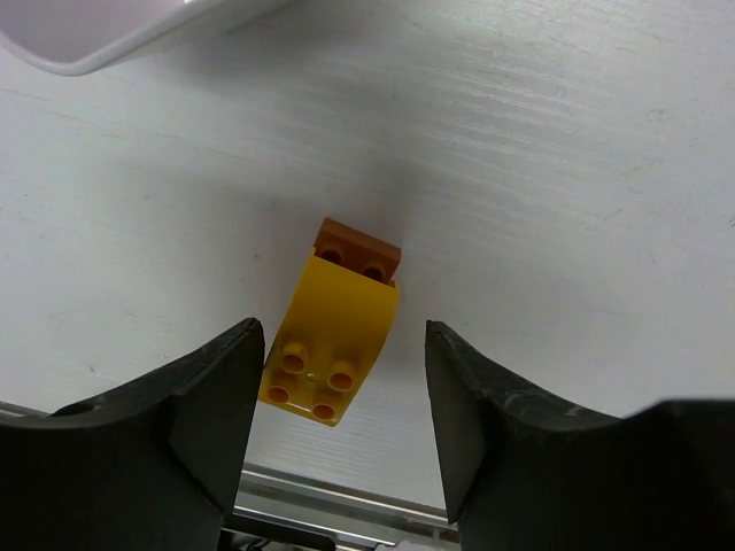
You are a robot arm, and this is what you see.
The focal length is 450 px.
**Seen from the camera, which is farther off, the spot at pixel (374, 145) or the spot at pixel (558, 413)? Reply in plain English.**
The spot at pixel (374, 145), by depth.

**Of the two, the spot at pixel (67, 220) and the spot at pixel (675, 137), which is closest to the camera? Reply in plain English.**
It's the spot at pixel (675, 137).

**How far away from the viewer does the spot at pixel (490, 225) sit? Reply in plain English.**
Somewhere near 0.163 metres.

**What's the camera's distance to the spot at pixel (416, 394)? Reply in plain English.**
0.213 metres.

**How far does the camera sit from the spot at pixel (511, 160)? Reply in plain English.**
Looks like 0.149 metres.

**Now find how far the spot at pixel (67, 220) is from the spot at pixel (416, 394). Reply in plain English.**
0.169 metres or so.

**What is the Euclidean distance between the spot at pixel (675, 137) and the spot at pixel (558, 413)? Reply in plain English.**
They're about 0.116 metres apart.

